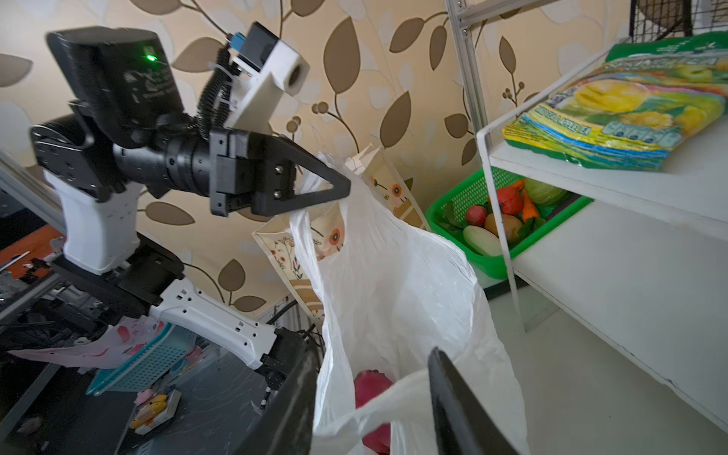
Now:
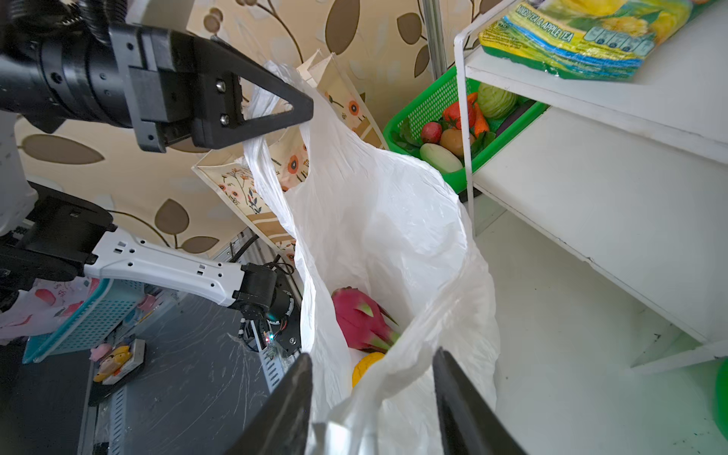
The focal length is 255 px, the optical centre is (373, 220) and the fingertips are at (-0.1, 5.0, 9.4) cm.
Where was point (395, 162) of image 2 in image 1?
[425, 240]
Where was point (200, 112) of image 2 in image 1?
[260, 187]
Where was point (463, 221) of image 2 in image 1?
[476, 305]
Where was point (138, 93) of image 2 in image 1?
[219, 173]
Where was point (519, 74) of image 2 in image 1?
[541, 163]
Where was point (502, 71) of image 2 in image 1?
[524, 160]
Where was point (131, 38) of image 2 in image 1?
[223, 137]
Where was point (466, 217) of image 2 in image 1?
[487, 303]
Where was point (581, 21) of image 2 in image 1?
[599, 117]
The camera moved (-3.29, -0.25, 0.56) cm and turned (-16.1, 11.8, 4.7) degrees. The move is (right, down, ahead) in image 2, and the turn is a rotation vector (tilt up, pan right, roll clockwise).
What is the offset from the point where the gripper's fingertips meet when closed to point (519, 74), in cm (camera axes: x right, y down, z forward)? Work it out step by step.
Same point in image 1: (541, 163)
Lens distortion: small
Without the rotation = (541, 163) rotated by (16.1, -11.8, -4.7) degrees = (479, 79)
Disparity in x = 479 - 519 = -40 px
Pixels from centre = 479 - 373 = 106 px
Depth = (focal length * move right - pixels from centre * move ahead) / disparity = (255 * (-3.29) - 106 * 0.56) / (-40) = (-838.95 - 59.36) / (-40) = -898.31 / (-40) = 22.5 cm
Right of the camera ~ 12.9 cm
Down from the camera ~ -12.2 cm
From the fingertips = (right, down, depth) - fingertips = (12.9, -12.2, 22.5) - (-0.1, 5.0, 9.4) = (13.0, -17.2, 13.1) cm
Between the fingers? no
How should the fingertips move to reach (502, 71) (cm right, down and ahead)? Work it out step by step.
Same point in image 1: (524, 160)
Lens distortion: small
Without the rotation = (524, 160) rotated by (16.1, -11.8, -4.7) degrees = (464, 76)
Disparity in x = 464 - 502 = -38 px
Pixels from centre = 464 - 373 = 91 px
Depth = (focal length * move right - pixels from centre * move ahead) / disparity = (255 * (-3.29) - 91 * 0.56) / (-38) = (-838.95 - 50.96) / (-38) = -889.91 / (-38) = 23.4 cm
Right of the camera ~ 11.8 cm
Down from the camera ~ -12.9 cm
From the fingertips = (right, down, depth) - fingertips = (11.8, -12.9, 23.4) - (-0.1, 5.0, 9.4) = (11.9, -17.9, 14.0) cm
Between the fingers? no
